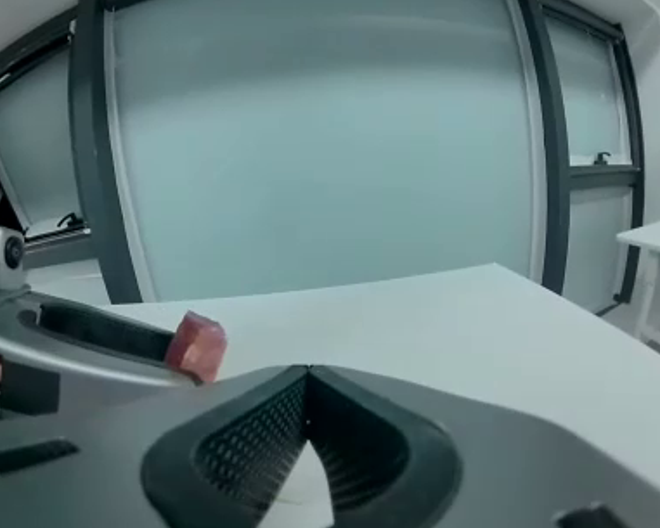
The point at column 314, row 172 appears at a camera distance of 79.4 centimetres.
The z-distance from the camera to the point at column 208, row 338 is 10.9 centimetres.
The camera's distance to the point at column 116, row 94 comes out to 59.4 centimetres.
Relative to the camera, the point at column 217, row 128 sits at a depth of 70.3 centimetres.
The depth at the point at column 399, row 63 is 73.1 centimetres.
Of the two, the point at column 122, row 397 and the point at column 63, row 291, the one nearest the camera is the point at column 122, row 397.
